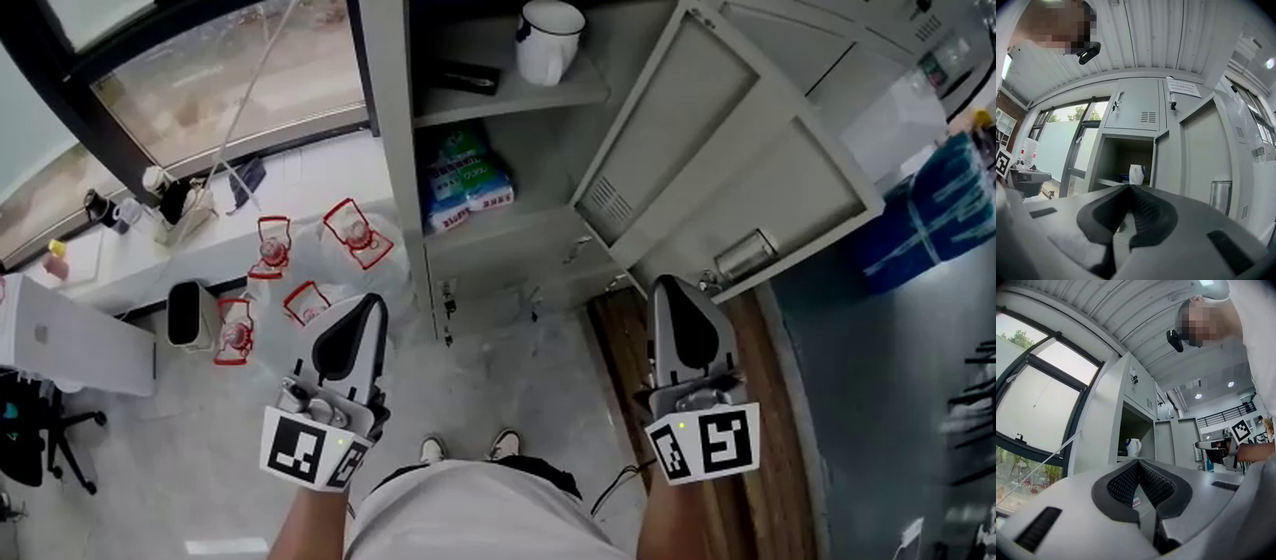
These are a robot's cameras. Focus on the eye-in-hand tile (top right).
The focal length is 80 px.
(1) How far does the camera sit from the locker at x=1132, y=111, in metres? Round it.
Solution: roughly 0.40 metres
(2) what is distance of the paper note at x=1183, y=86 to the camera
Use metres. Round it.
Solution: roughly 0.44 metres
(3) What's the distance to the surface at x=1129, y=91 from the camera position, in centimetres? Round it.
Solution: roughly 47 centimetres
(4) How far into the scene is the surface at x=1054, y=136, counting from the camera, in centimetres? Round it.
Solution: roughly 136 centimetres
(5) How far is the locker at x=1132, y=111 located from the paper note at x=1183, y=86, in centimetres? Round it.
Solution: roughly 39 centimetres
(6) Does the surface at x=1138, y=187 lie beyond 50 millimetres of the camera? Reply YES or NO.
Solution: YES
